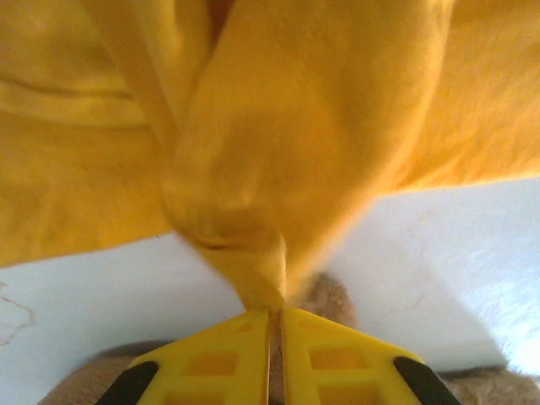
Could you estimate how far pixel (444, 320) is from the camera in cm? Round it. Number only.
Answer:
20
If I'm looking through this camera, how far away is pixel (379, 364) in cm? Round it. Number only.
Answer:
6
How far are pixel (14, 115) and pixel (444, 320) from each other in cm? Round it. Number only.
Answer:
23
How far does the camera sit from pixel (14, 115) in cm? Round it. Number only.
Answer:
10
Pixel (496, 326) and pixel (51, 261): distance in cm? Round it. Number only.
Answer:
26
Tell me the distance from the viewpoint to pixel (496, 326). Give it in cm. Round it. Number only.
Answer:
21
